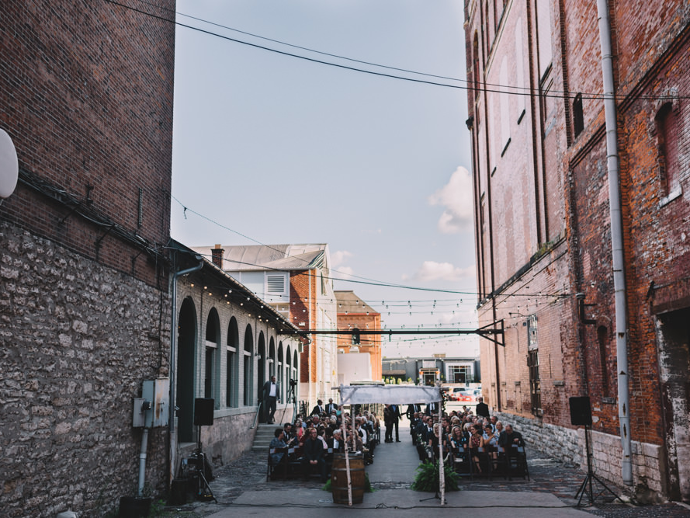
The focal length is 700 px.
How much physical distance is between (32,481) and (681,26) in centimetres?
1131

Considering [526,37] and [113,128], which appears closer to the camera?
[113,128]

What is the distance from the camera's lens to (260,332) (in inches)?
1006

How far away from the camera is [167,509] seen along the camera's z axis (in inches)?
470

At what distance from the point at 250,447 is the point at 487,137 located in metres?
17.4

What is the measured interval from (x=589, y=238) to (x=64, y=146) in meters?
10.9

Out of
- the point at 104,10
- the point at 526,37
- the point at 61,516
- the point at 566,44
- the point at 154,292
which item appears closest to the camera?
the point at 61,516

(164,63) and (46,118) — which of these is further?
(164,63)

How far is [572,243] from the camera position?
16236 millimetres

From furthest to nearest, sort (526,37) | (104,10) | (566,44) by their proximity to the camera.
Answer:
(526,37)
(566,44)
(104,10)

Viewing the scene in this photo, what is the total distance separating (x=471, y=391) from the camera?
5866 centimetres

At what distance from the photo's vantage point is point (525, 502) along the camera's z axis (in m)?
12.4

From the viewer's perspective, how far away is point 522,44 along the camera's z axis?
23.7 metres

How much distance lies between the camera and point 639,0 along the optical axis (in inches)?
497

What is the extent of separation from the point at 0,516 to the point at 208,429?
923cm

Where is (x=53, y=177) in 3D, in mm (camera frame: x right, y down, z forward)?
(-3850, -1077, 9187)

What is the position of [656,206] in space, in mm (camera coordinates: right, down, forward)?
(5425, -919, 12175)

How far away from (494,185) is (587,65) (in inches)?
577

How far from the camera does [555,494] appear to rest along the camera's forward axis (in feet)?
43.6

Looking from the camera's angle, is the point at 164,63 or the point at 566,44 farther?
the point at 566,44

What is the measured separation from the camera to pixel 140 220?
1249 cm

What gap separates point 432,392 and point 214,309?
7.87m

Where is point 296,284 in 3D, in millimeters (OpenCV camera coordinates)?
(-2656, 1415, 38390)
